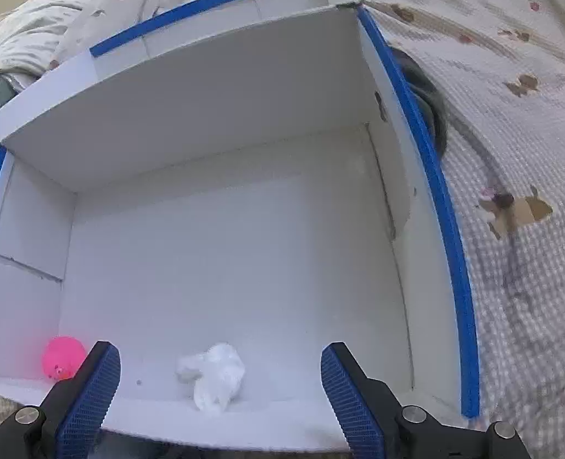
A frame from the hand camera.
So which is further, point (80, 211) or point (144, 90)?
My answer is point (80, 211).
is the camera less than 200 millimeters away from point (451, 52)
No.
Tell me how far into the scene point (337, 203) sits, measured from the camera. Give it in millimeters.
The depth is 265 millimeters.
